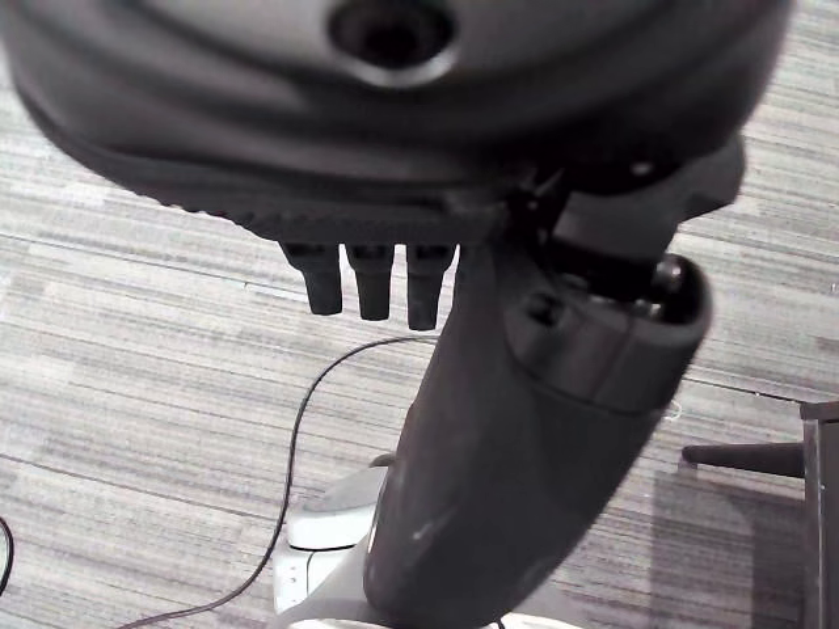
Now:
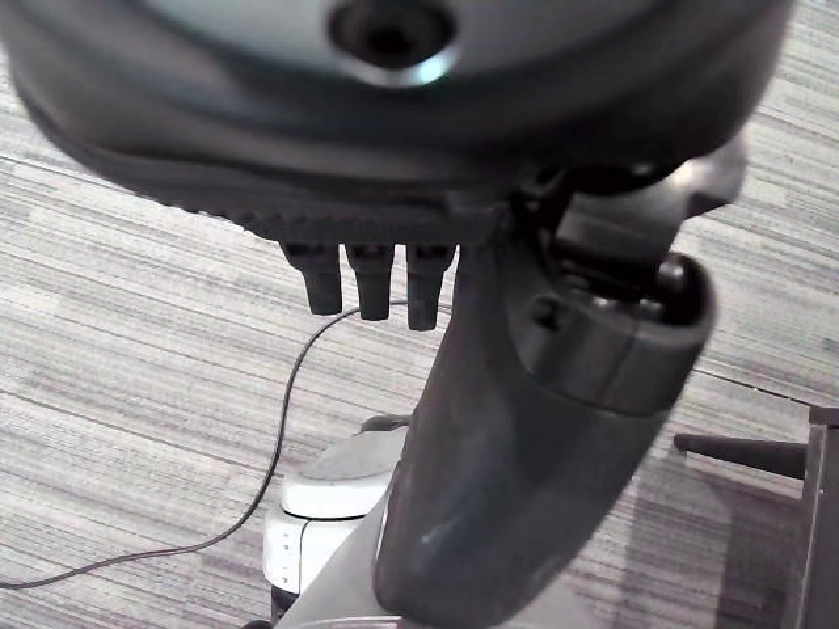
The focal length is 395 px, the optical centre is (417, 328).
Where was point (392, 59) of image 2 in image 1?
on the gripper
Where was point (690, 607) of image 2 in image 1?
out of view
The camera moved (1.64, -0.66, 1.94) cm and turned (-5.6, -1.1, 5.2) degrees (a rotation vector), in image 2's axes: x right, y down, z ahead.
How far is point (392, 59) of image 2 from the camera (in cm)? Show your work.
Match in image 1: it moves with the camera, so can't triangulate
Depth: about 4.2 cm
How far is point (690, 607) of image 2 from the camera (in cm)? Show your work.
Match in image 1: out of view, so can't triangulate
Depth: about 49.9 cm
